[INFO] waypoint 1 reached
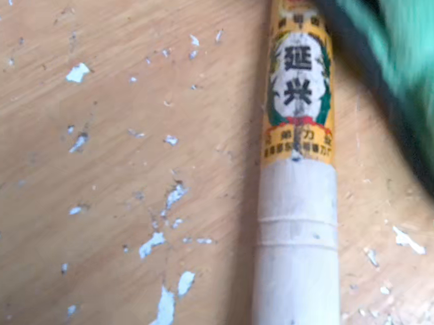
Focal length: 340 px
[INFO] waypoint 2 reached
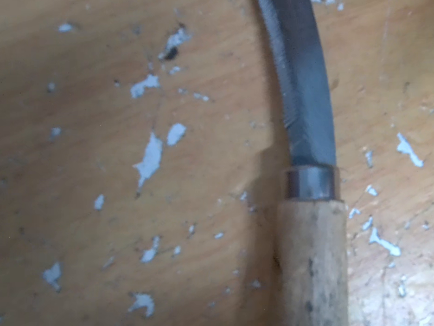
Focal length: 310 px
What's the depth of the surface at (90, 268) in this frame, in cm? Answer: 10.1 centimeters
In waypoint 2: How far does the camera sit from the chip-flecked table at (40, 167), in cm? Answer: 10.6 centimeters
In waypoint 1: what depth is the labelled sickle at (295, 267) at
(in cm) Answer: 8.6 centimeters
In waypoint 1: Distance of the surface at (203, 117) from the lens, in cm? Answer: 12.2 centimeters
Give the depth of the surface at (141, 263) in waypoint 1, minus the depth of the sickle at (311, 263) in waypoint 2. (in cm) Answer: 3.6 centimeters
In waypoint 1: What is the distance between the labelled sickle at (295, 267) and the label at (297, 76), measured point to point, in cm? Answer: 5.5 centimeters
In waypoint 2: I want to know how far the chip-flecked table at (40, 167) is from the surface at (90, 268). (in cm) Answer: 3.0 centimeters
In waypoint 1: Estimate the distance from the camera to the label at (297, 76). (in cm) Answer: 10.5 centimeters
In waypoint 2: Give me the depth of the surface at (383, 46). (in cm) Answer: 9.5 centimeters
